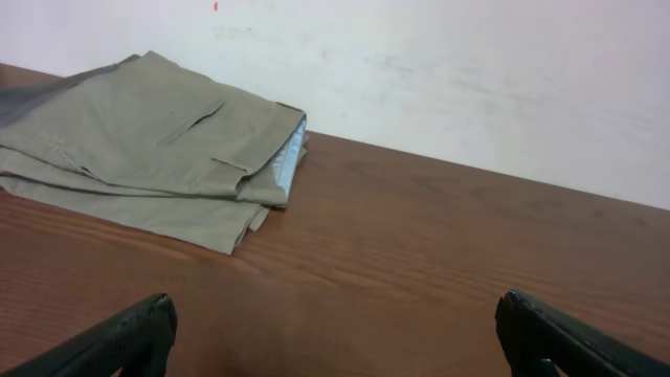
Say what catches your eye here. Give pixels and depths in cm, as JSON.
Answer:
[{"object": "white wall", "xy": [470, 85], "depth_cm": 55.7}]

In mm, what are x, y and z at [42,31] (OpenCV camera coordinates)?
(-469, -250, 534)

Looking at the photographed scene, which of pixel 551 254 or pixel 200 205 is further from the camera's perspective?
pixel 551 254

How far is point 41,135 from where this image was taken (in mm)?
367

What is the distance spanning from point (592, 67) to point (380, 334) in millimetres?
546

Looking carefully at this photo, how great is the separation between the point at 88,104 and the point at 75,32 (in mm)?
189

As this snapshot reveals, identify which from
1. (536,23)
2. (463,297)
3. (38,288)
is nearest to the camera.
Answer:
(38,288)

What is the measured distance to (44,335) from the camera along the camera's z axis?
0.746ft

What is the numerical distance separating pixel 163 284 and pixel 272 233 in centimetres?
11.6

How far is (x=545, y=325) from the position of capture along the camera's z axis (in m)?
0.07

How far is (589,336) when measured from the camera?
6.8 centimetres

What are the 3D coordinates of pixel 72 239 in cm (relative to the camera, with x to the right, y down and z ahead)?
(-23.5, 4.4, 29.8)

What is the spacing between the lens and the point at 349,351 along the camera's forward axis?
26.7cm

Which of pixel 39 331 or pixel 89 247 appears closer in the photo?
pixel 39 331

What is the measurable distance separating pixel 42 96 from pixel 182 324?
1.203 ft

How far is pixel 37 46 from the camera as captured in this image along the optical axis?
0.55 metres

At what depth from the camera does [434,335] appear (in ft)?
0.98

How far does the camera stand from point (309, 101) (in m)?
0.58
